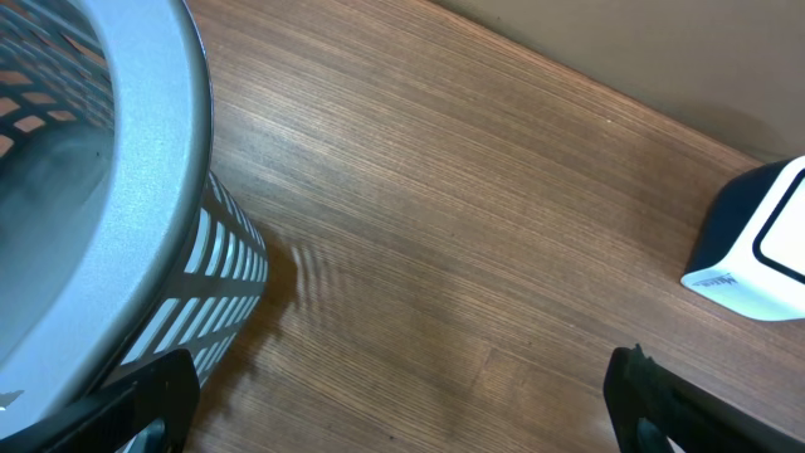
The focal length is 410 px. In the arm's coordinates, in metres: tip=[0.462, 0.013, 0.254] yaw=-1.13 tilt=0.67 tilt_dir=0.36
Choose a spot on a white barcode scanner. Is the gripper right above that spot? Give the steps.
White barcode scanner: pixel (745, 272)
Going straight down, the gripper lands at: (381, 329)
Error right in the image ≈ 0.288 m
Error up in the image ≈ 0.048 m
Image right, in the arm's axes = (cos(yaw), sin(yaw)) = (cos(-1.13), sin(-1.13)) = (0.427, -0.904)
Image up, in the arm's axes = (-sin(yaw), cos(yaw)) = (0.904, 0.427)
Move = error right × image right + error up × image up = 0.288 × (0.427, -0.904) + 0.048 × (0.904, 0.427) = (0.166, -0.240) m
Goal = tip + move = (0.462, 0.013) + (0.166, -0.240) = (0.628, -0.227) m
Length of the move = √(0.166² + (-0.240)²) = 0.292 m
Lined up (within 0.02 m)? 0.292 ≥ 0.02, so no
